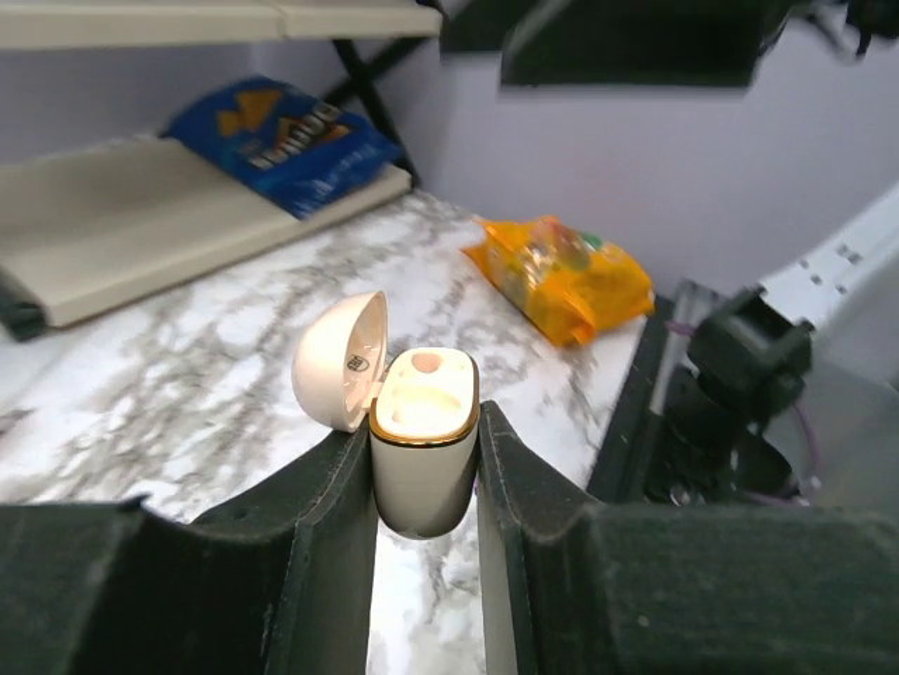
- the orange bag grasp width: 12 cm
- nearest pick (the orange bag, the charging case): The charging case
- true length of the orange bag: 17 cm
